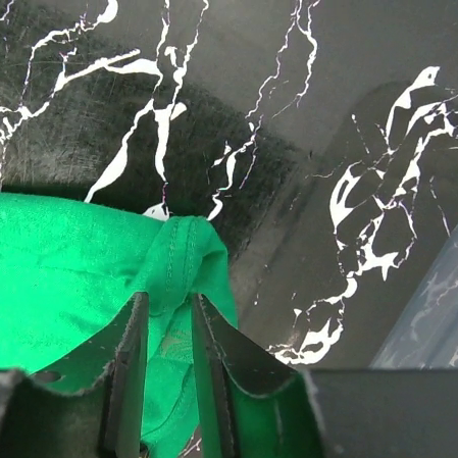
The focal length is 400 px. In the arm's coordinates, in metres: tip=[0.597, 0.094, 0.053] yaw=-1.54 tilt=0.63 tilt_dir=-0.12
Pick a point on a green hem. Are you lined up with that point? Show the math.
Green hem: pixel (185, 255)
Spot straight below the gripper: (164, 284)
Offset right in the image ≈ 0.008 m
Offset up in the image ≈ 0.012 m
Image right, in the arm's axes = (cos(yaw), sin(yaw)) = (cos(-1.54), sin(-1.54)) = (0.031, -1.000)
Image up, in the arm's axes = (-sin(yaw), cos(yaw)) = (1.000, 0.031)
Move = offset right × image right + offset up × image up = 0.008 × (0.031, -1.000) + 0.012 × (1.000, 0.031) = (0.012, -0.008) m
Goal = tip + move = (0.597, 0.094) + (0.012, -0.008) = (0.609, 0.086) m
Length of the move = √(0.012² + (-0.008)²) = 0.014 m
Lined up (within 0.02 m)? 0.014 < 0.02, so yes
